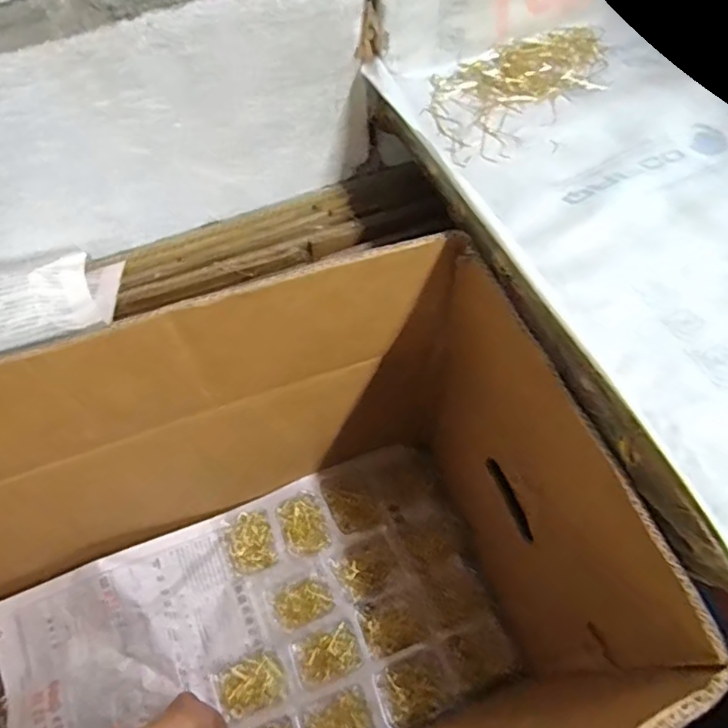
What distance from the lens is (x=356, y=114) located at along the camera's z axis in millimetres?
500

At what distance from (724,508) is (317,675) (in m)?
0.50

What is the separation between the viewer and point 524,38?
491mm

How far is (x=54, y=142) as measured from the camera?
0.42 meters

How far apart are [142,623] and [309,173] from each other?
1.779 feet

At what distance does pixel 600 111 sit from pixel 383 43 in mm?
181

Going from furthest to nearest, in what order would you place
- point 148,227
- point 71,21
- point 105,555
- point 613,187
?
1. point 105,555
2. point 148,227
3. point 613,187
4. point 71,21

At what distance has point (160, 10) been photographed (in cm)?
37.4

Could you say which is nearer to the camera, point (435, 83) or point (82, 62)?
point (82, 62)

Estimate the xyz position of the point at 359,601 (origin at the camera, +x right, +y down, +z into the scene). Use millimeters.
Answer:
(-6, 285, 671)

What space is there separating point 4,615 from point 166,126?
1.956ft

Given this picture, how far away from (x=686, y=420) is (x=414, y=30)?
14.19 inches

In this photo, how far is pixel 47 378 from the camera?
39.8 centimetres

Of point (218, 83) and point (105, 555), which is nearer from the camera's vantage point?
point (218, 83)

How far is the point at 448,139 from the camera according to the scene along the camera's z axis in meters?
0.45

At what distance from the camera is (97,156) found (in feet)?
1.45

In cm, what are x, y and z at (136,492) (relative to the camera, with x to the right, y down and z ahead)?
(-24.0, 13.6, 59.2)

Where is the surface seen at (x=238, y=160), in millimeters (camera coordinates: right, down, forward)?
(-109, -177, 488)

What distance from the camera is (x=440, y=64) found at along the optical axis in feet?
1.59

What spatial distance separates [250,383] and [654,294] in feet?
1.09

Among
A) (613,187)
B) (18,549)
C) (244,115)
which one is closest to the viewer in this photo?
(613,187)

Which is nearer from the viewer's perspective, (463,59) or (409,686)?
(463,59)

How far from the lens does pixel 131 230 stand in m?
0.51
